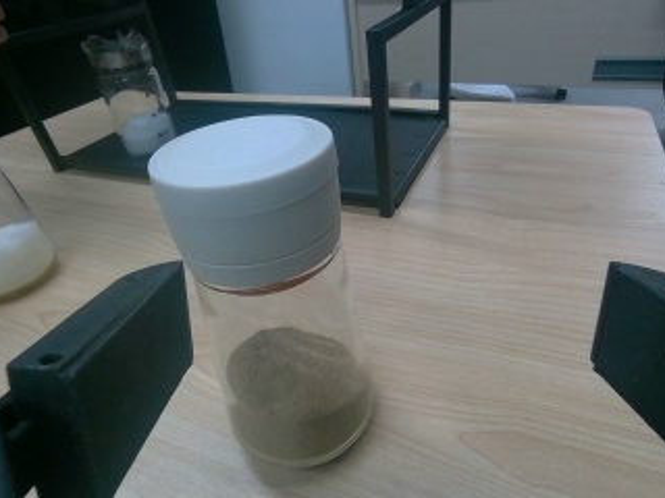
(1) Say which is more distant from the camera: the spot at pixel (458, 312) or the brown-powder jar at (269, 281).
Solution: the spot at pixel (458, 312)
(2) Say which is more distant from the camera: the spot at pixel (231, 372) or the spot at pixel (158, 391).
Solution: the spot at pixel (231, 372)
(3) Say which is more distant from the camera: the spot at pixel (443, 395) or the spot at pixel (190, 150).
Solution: the spot at pixel (443, 395)
